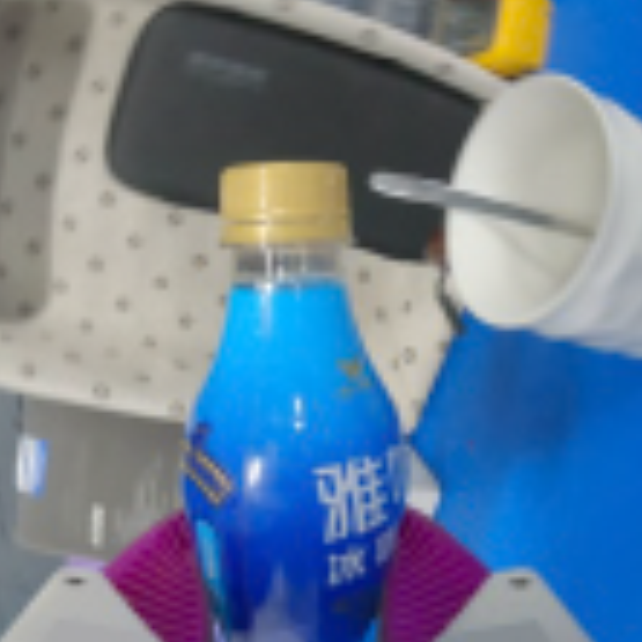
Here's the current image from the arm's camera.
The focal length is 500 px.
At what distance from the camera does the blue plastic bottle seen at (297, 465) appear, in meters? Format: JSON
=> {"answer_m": 0.09}
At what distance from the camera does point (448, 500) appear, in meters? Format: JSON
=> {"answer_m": 0.30}
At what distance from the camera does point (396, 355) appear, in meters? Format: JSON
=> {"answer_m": 0.37}
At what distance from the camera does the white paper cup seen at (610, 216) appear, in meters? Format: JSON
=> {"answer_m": 0.11}
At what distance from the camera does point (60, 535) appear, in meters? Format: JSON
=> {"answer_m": 0.33}
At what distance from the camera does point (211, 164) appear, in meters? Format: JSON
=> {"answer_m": 0.25}
